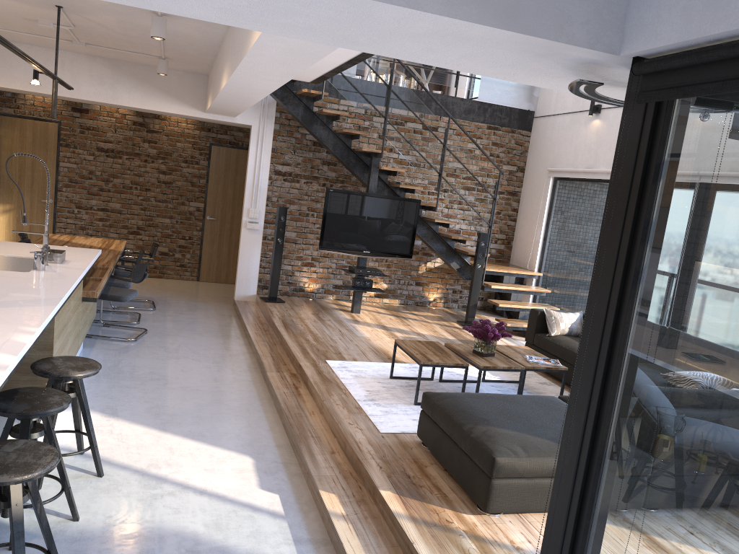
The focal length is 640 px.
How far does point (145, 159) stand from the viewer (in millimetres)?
9405

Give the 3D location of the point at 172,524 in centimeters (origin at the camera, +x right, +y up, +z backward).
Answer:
(-100, -120, -324)

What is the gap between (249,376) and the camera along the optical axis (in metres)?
5.72

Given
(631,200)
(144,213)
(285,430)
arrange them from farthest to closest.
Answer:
(144,213), (285,430), (631,200)

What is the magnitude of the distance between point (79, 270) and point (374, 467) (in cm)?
271

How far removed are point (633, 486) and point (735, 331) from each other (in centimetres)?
56

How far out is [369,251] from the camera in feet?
25.7

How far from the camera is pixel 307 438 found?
4.26 m

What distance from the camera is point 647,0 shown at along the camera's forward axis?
1692 mm

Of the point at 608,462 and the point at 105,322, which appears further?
the point at 105,322

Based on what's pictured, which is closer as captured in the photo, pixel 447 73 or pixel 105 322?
pixel 105 322

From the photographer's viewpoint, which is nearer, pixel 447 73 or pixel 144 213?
pixel 447 73

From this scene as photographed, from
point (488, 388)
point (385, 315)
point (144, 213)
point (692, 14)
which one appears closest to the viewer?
point (692, 14)

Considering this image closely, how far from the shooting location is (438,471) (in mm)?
3789

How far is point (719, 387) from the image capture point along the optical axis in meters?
1.58

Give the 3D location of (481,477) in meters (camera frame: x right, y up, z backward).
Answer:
(0.58, -0.99, -3.33)

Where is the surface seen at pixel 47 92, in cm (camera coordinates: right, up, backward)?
(-369, 223, -734)

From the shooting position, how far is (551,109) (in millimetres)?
8765

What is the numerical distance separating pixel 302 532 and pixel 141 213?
7.32 meters

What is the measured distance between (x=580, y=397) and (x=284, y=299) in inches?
261

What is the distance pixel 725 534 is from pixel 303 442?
9.79 ft

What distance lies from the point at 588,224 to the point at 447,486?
521cm

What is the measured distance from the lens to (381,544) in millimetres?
3113
